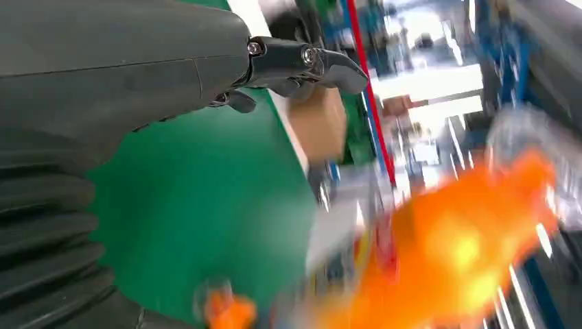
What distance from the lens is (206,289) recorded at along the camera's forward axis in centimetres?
47.7
